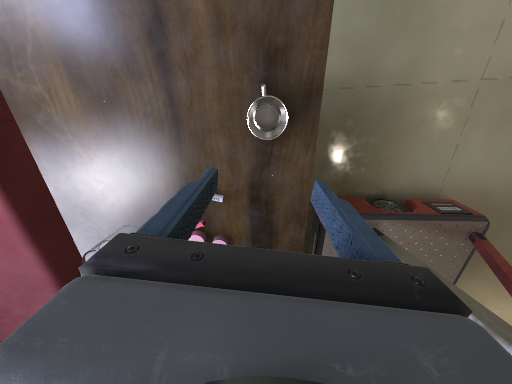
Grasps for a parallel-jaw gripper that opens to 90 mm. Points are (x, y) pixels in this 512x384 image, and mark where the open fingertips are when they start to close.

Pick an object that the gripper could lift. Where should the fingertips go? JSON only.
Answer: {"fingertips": [[244, 127], [290, 104]]}

